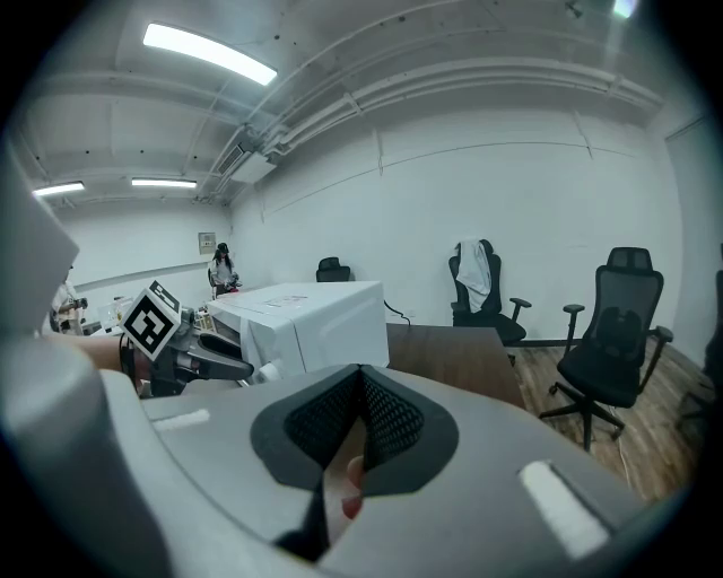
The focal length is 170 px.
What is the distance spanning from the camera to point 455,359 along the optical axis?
429 mm

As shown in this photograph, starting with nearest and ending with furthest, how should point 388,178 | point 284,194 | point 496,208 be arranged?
point 496,208 < point 388,178 < point 284,194

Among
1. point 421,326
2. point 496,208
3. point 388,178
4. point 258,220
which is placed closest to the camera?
point 421,326

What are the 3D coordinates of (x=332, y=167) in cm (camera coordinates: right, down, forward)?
(-39.3, -164.5, 217.8)

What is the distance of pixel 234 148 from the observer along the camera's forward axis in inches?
73.07

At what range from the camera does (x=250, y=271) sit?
3.642 m

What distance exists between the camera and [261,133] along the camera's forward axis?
6.329ft

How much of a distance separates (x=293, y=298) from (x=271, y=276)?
331.8 cm

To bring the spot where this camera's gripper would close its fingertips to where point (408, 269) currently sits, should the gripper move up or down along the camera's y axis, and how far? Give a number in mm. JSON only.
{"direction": "up", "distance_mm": 203}

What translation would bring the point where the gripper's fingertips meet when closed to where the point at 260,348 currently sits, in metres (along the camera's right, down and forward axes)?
(-0.137, 0.043, 0.112)

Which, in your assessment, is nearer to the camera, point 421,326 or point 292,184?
point 421,326

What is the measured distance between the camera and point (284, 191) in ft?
8.939

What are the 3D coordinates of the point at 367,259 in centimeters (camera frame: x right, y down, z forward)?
(9.5, -29.3, 214.4)

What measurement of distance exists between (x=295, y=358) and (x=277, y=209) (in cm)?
336.8

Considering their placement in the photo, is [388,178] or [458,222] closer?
[458,222]

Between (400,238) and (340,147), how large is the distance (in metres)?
1.611

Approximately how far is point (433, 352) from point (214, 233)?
17.396 ft

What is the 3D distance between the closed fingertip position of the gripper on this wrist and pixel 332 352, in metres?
0.162

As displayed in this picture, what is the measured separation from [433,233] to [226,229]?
16.382ft

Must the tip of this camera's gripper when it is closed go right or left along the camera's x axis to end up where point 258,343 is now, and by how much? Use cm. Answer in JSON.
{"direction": "left", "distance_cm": 14.1}

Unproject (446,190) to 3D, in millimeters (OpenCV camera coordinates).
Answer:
(909, -968, 1565)

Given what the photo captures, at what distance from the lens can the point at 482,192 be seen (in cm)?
139.3

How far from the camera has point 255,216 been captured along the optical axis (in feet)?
10.703

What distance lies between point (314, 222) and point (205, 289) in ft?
11.627

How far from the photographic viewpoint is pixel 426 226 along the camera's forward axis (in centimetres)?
173.9

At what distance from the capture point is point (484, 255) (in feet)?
4.608

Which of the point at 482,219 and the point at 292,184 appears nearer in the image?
the point at 482,219
